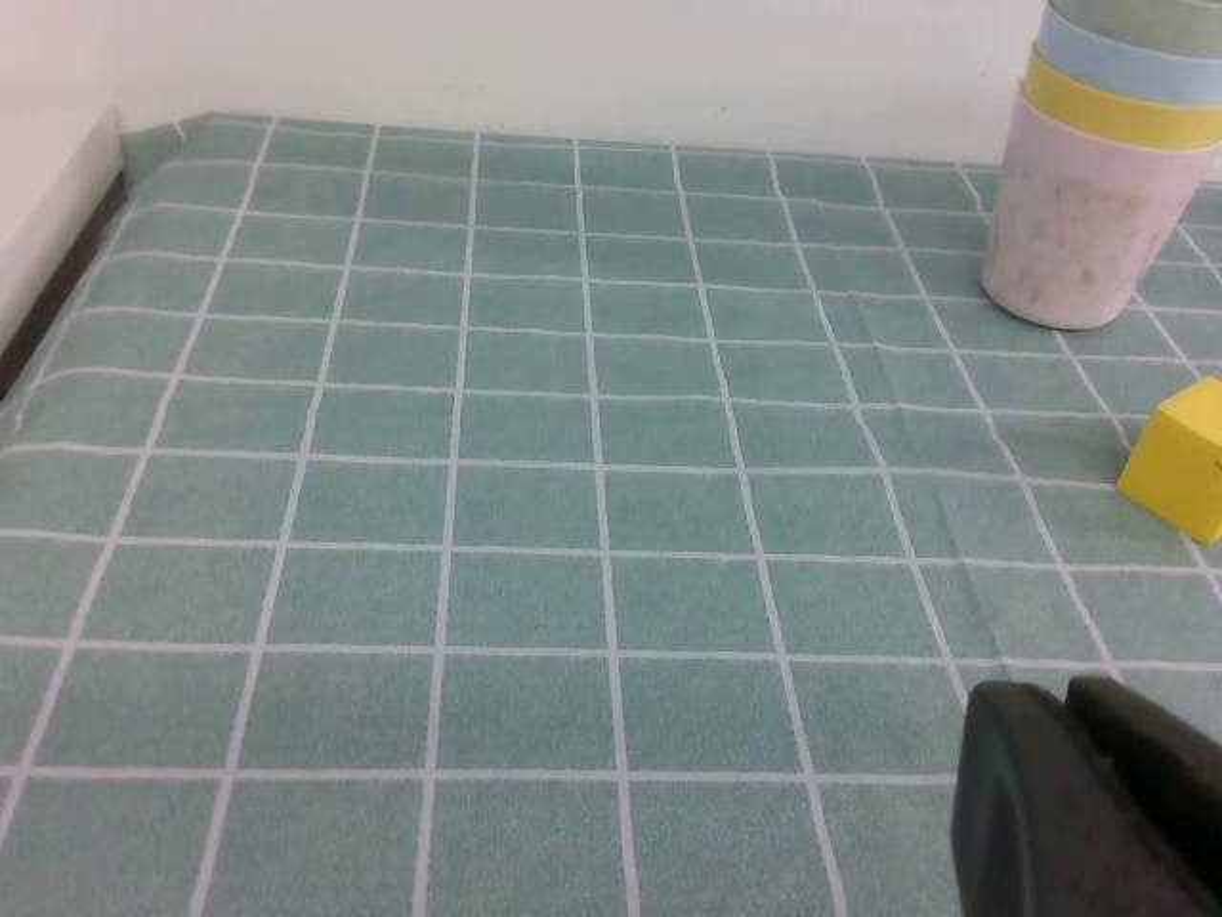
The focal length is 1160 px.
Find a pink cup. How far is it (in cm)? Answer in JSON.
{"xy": [1089, 209], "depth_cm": 45.8}
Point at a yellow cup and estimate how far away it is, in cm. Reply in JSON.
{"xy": [1110, 115], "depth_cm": 43.2}
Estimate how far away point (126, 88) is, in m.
0.587
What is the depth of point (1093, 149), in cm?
44.2
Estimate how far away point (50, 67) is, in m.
0.579
